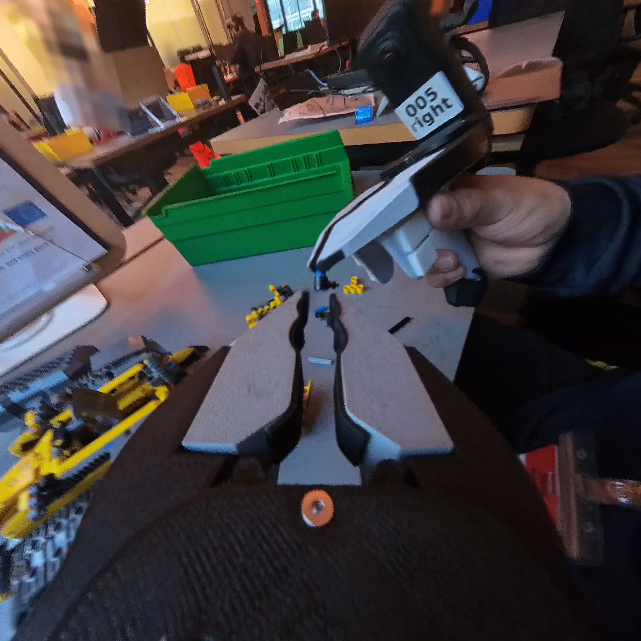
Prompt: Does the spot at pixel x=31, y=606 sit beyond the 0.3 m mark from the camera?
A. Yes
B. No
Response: B. No

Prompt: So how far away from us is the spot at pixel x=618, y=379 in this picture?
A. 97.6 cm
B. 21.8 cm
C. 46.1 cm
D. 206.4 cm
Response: B. 21.8 cm

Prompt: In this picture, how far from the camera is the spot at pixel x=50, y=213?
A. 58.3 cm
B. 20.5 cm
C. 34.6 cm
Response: C. 34.6 cm

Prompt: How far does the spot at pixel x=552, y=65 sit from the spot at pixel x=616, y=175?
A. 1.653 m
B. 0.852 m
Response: A. 1.653 m

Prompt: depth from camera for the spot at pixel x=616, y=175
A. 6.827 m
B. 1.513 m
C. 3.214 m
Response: B. 1.513 m

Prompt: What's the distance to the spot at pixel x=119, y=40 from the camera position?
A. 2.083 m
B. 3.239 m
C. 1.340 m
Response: C. 1.340 m

